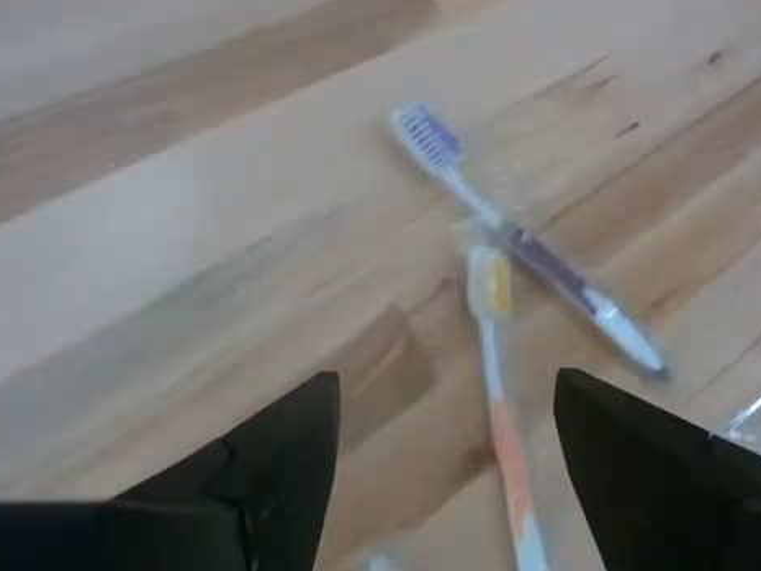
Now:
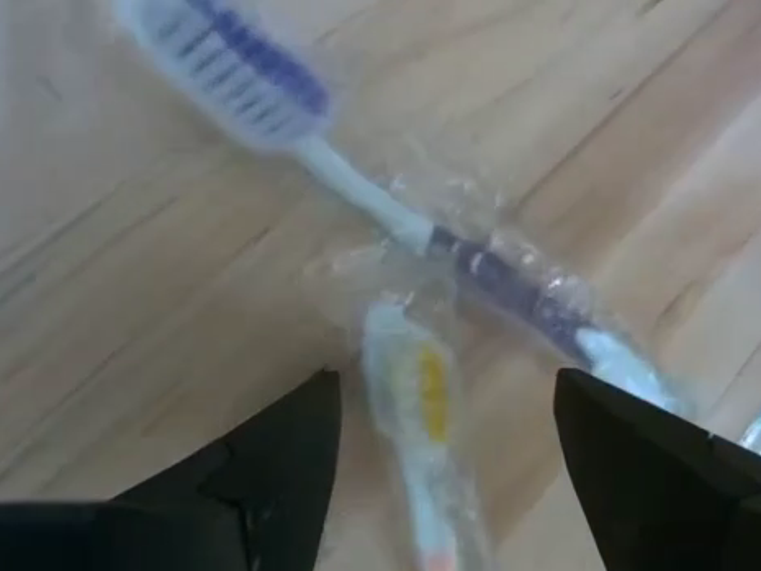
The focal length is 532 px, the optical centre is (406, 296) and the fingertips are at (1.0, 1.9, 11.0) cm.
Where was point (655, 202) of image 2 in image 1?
[655, 224]
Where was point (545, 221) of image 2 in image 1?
[566, 229]
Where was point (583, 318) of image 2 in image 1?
[588, 284]
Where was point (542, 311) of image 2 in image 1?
[563, 275]
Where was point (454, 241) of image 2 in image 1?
[513, 225]
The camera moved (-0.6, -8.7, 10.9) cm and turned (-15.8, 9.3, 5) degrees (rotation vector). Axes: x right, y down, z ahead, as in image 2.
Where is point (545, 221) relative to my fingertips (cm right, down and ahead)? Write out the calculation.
Same point in image 1: (566, 229)
Lens distortion: small
With the camera's turn undone = (566, 229) rotated by (15.8, -9.3, -5) degrees = (471, 65)
Disparity in y = 65 - 221 = -156 px
Pixels from centre = 65 - 296 = -231 px
Depth = (focal length * move down - pixels from centre * move ahead) / disparity = (532 * (-8.7) - (-231) * 10.9) / (-156) = (-4628.4 - (-2517.9)) / (-156) = -2110.5 / (-156) = 13.5 cm
Right of the camera = (x - centre x) * depth / focal length = (545 - 406) * 13.5 / 532 = 3.5 cm
Down from the camera = (y - centre y) * depth / focal length = (221 - 296) * 13.5 / 532 = -1.9 cm
From the fingertips = (right, down, depth) - fingertips = (3.5, -1.9, 13.5) - (1.0, 1.9, 11.0) = (2.5, -3.8, 2.5) cm
Between the fingers? no
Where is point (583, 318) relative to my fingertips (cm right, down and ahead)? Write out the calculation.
Same point in image 1: (588, 284)
Lens distortion: small
With the camera's turn undone = (588, 284) rotated by (15.8, -9.3, -5) degrees = (494, 123)
Disparity in y = 123 - 318 = -195 px
Pixels from centre = 123 - 296 = -173 px
Depth = (focal length * move down - pixels from centre * move ahead) / disparity = (532 * (-8.7) - (-173) * 10.9) / (-195) = (-4628.4 - (-1885.7)) / (-195) = -2742.7 / (-195) = 14.1 cm
Right of the camera = (x - centre x) * depth / focal length = (583 - 406) * 14.1 / 532 = 4.7 cm
Down from the camera = (y - centre y) * depth / focal length = (318 - 296) * 14.1 / 532 = 0.6 cm
From the fingertips = (right, down, depth) - fingertips = (4.7, 0.6, 14.1) - (1.0, 1.9, 11.0) = (3.7, -1.3, 3.1) cm
Between the fingers? no
